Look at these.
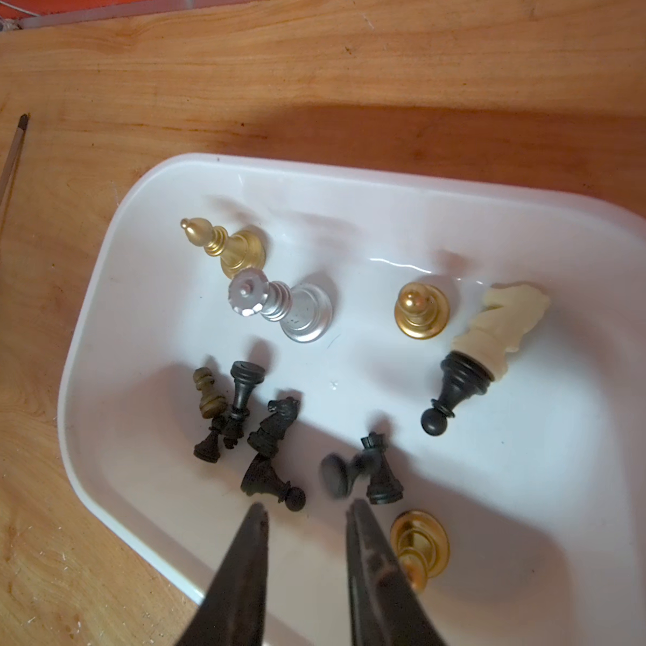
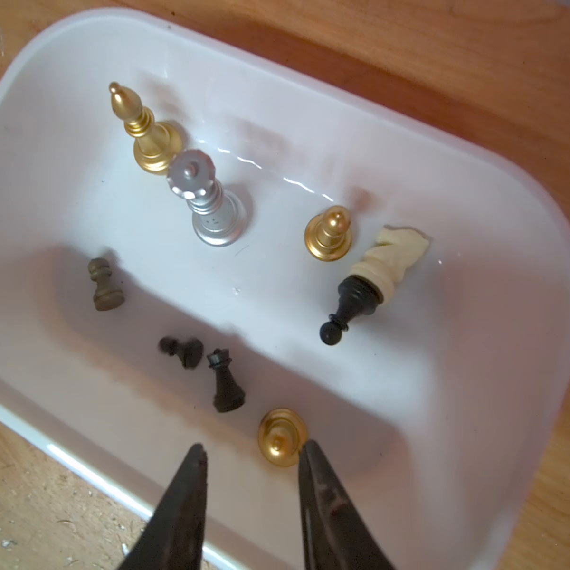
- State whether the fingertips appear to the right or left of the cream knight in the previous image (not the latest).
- Left
